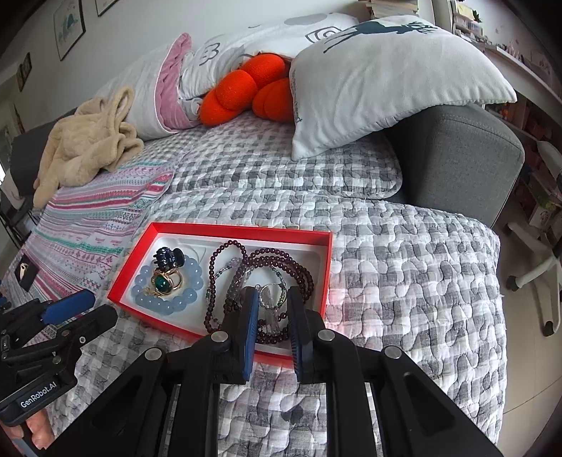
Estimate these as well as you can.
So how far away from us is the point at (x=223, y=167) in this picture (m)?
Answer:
0.397m
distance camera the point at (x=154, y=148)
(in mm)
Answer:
659mm
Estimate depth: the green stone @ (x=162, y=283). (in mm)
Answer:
159mm
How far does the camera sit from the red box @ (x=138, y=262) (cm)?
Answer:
18.0cm
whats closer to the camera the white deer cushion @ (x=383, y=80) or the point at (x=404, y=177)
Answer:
the white deer cushion @ (x=383, y=80)
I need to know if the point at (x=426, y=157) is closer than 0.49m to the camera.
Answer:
yes
